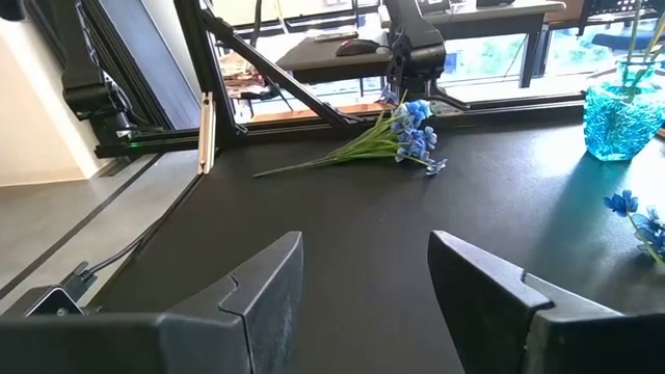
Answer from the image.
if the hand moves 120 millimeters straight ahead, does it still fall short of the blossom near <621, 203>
yes

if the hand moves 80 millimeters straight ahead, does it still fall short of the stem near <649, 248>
yes

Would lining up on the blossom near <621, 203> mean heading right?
yes

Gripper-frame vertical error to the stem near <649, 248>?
102 millimeters down

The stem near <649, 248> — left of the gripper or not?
no

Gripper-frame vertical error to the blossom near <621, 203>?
73 millimeters down

